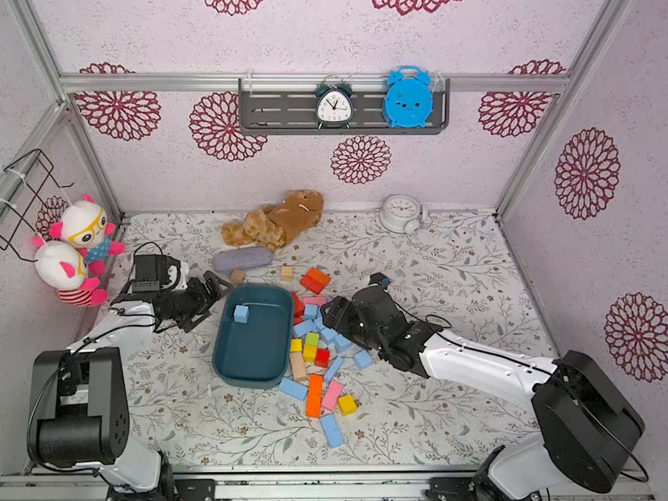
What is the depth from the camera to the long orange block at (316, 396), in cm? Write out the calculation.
True size ≈ 9.1 cm
Edge pixels: (316, 374), (316, 417)
Apparent size = 417 − 374 = 43 px
Focal length ≈ 410 px
Distance from the camera = focal length × true size / apparent size = 410 × 9.1 / 43 = 86.8 cm
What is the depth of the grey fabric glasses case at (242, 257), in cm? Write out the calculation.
True size ≈ 16.7 cm
Edge pixels: (212, 261), (273, 253)
Apparent size = √((273 − 212)² + (261 − 253)²) = 62 px
Distance from the camera = focal length × true size / apparent size = 410 × 16.7 / 62 = 110.4 cm
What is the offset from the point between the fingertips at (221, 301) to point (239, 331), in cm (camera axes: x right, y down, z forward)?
3.3, 8.0, 6.1
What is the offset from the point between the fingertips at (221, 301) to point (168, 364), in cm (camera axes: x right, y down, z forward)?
-12.3, 14.8, 0.9
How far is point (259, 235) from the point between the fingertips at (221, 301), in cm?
19.9
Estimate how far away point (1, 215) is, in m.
0.740
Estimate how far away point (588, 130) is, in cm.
92.5
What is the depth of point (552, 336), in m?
1.036
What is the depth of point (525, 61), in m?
0.934
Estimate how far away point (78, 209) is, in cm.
94.7
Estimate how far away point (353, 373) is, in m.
0.918
